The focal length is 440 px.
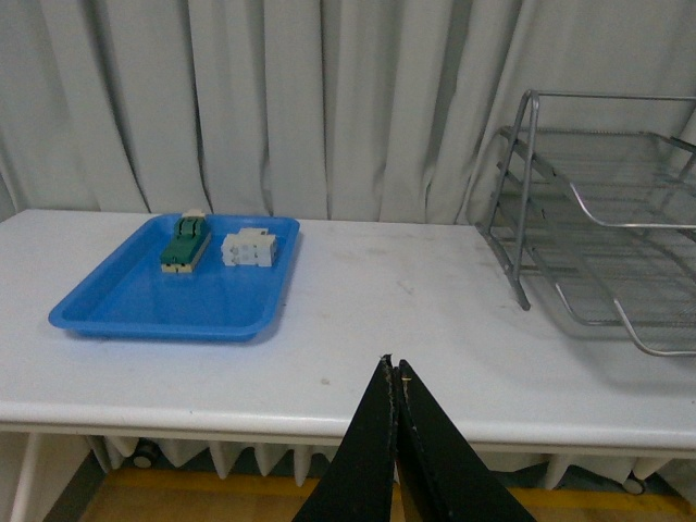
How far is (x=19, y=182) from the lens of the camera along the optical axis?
0.803 meters

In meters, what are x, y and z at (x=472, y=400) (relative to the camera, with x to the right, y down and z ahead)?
(0.129, 0.138, 0.447)

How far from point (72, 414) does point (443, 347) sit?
1.307 ft

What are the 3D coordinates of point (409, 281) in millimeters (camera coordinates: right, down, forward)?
(92, 20, 646)

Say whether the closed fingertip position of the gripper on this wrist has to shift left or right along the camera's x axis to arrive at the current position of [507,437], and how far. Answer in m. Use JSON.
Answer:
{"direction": "right", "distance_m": 0.144}

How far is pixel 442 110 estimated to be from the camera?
699 millimetres

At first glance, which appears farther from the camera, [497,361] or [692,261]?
[692,261]

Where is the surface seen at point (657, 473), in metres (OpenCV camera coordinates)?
(0.890, 0.593, 1.236)

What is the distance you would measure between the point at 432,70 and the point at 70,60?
1.810ft

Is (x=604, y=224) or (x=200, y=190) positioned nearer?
(x=604, y=224)

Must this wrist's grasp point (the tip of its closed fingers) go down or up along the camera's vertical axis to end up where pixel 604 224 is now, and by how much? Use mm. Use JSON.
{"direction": "up", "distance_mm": 67}

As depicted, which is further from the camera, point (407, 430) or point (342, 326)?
point (342, 326)

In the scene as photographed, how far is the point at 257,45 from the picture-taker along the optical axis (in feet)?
2.139

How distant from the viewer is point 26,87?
699 millimetres

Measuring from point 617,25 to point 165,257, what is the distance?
2.410ft

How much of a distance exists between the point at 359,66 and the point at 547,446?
568mm

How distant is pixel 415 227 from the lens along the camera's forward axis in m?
0.806

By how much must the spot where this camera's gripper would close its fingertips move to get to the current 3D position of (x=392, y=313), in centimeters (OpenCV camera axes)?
(5.0, 4.0, 47.3)

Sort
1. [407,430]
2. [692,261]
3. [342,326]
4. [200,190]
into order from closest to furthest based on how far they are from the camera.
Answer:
[407,430] < [342,326] < [692,261] < [200,190]

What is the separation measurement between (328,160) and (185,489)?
0.993 meters

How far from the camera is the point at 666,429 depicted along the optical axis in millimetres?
419

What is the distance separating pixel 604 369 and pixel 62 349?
623 millimetres

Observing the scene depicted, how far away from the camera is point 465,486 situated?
0.209 feet

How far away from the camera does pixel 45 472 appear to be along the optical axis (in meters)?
0.917

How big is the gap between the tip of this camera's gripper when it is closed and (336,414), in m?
0.347

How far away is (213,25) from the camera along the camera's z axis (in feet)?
2.074

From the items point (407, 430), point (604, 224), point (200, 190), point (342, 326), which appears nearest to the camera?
point (407, 430)
